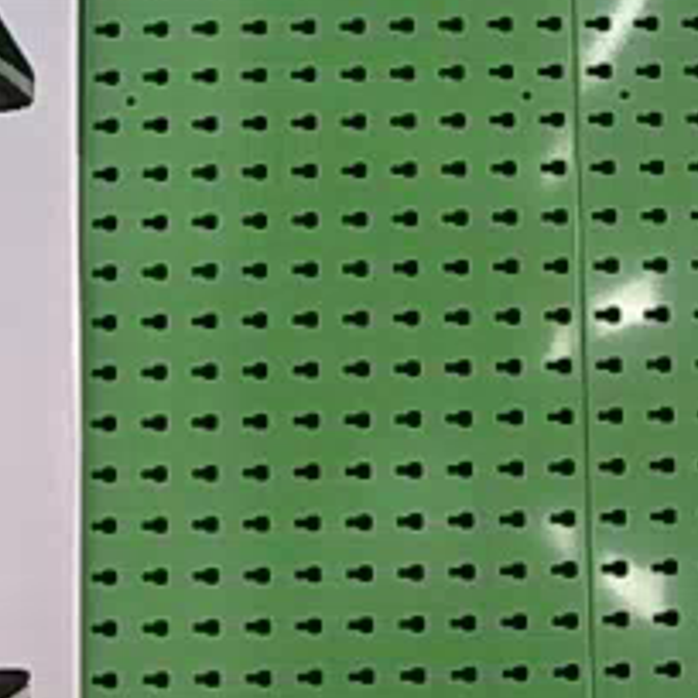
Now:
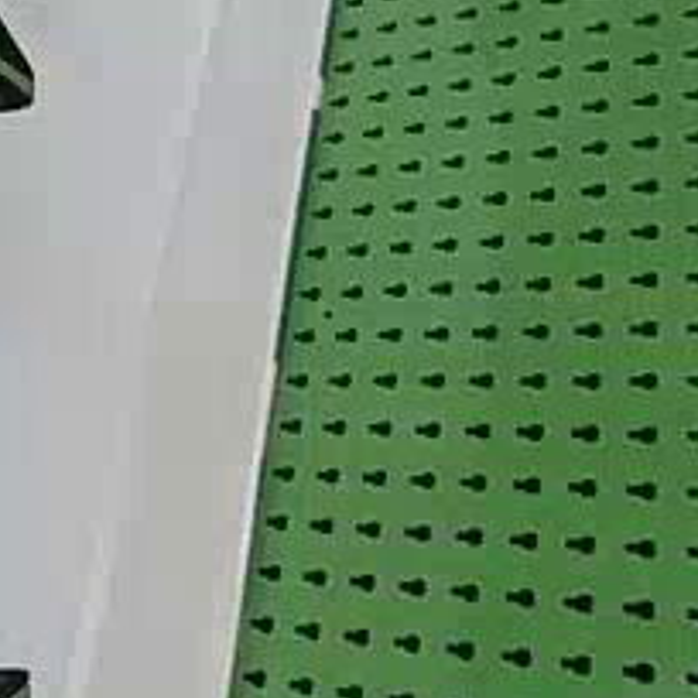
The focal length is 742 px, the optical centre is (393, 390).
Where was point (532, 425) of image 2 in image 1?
[352, 214]
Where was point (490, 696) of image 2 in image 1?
[337, 454]
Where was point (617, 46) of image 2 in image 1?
out of view
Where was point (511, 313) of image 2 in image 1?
[324, 103]
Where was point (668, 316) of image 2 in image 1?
[470, 108]
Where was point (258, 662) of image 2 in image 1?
[106, 457]
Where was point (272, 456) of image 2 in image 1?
[86, 257]
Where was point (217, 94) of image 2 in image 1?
out of view
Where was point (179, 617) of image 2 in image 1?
[26, 421]
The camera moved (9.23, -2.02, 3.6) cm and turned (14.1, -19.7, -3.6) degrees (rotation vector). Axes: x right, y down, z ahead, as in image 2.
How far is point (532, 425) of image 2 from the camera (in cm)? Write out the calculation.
In image 1: (352, 214)
Lens distortion: small
With the camera's turn undone = (352, 214) rotated by (-14.1, 19.7, 3.6) degrees = (618, 404)
Parallax in x = 618 - 532 = 86 px
Pixels from centre = 618 - 393 = 225 px
Depth = (focal length * move right - pixels from centre * move ahead) / parallax = (742 * 9.23 - 225 * 3.6) / 86 = (6848.66 - 810) / 86 = 6038.66 / 86 = 70.2 cm
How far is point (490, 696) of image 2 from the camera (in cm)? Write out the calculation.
In image 1: (337, 454)
Lens distortion: small
With the camera's turn undone = (337, 454) rotated by (-14.1, 19.7, 3.6) degrees = (592, 658)
Parallax in x = 592 - 490 = 102 px
Pixels from centre = 592 - 393 = 199 px
Depth = (focal length * move right - pixels from centre * move ahead) / parallax = (742 * 9.23 - 199 * 3.6) / 102 = (6848.66 - 716.4) / 102 = 6132.26 / 102 = 60.1 cm
